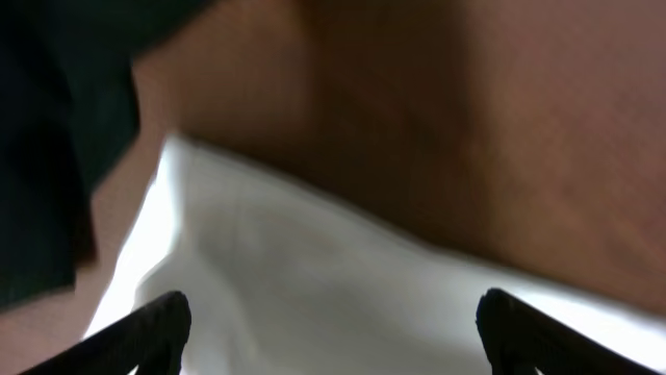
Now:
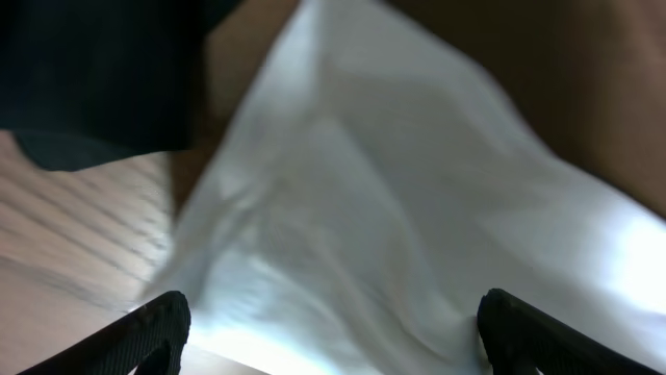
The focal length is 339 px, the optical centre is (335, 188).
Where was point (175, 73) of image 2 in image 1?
[53, 244]
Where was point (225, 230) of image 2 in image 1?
hidden
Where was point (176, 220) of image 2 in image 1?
hidden
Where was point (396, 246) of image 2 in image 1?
[282, 344]
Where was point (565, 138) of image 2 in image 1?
[414, 226]
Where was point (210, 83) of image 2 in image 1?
[97, 237]
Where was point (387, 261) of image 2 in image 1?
[276, 360]
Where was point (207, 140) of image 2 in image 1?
[99, 281]
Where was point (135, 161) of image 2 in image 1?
[36, 310]
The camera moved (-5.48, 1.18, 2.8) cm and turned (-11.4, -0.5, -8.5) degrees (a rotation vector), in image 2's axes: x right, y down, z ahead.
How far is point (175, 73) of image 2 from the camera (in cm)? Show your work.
In image 1: (53, 244)
Lens distortion: small
Without the rotation = (53, 244) rotated by (11.4, 0.5, 8.5) degrees = (58, 135)
Disparity in x = 58 − 175 = -117 px
Pixels from centre = 58 − 335 = -277 px
Depth = (focal length × move right − pixels from centre × move ahead) ÷ disparity = (339 × (-5.48) − (-277) × 2.8) ÷ (-117) = (-1857.72 − (-775.6)) ÷ (-117) = -1082.12 ÷ (-117) = 9.2 cm
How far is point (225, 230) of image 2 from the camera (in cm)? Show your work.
In image 1: hidden, so can't triangulate
Estimated depth ≈ 12.0 cm
